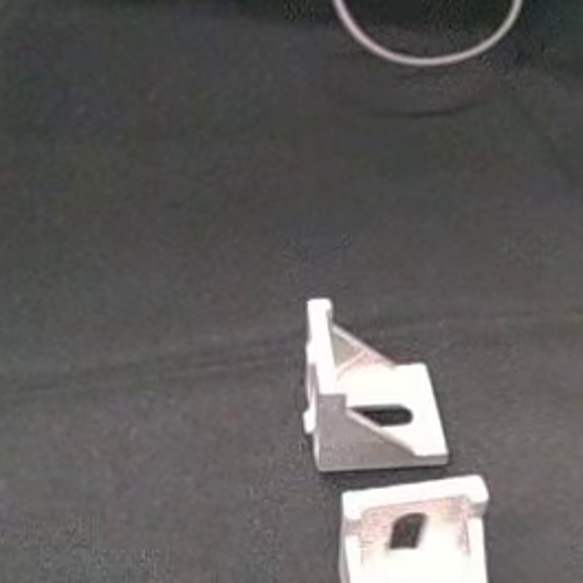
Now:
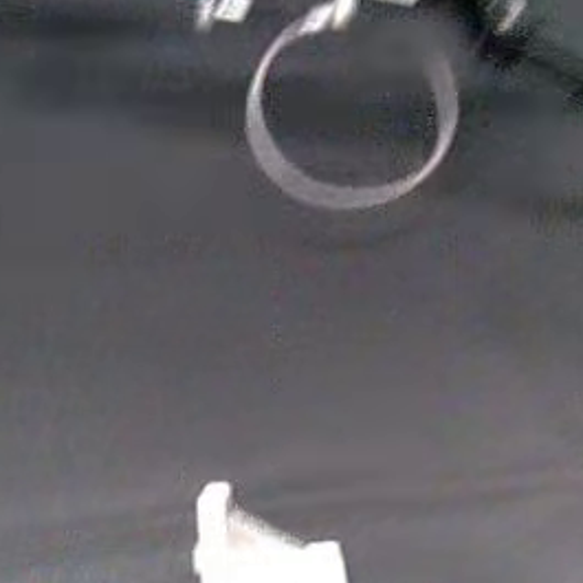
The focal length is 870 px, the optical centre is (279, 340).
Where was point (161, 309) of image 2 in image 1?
[251, 174]
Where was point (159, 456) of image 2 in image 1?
[259, 296]
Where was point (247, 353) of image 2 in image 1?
[334, 209]
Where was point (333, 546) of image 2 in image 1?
[421, 368]
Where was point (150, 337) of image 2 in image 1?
[243, 198]
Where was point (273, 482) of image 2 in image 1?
[362, 319]
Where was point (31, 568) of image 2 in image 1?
[152, 389]
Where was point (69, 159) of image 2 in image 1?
[154, 48]
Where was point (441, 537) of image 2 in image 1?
[523, 359]
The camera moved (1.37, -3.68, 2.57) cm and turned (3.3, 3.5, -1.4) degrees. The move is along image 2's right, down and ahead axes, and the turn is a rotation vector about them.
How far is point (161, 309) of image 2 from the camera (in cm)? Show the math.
Same point in image 1: (251, 174)
Lens distortion: small
With the camera's turn undone = (251, 174) rotated by (-3.3, -3.5, 1.4) degrees = (202, 224)
Shift in y = 224 - 309 = -85 px
Pixels from centre = 224 - 340 = -116 px
Depth = (focal length × move down - pixels from centre × move ahead) / shift = (870 × (-3.68) - (-116) × 2.57) / (-85) = (-3201.6 - (-298.12)) / (-85) = -2903.48 / (-85) = 34.2 cm
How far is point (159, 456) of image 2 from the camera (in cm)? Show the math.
Same point in image 1: (259, 296)
Lens distortion: small
With the camera's turn undone = (259, 296) rotated by (-3.3, -3.5, 1.4) degrees = (206, 345)
Shift in y = 345 - 456 = -111 px
Pixels from centre = 345 - 340 = 5 px
Depth = (focal length × move down - pixels from centre × move ahead) / shift = (870 × (-3.68) - 5 × 2.57) / (-111) = (-3201.6 - 12.85) / (-111) = -3214.45 / (-111) = 29.0 cm
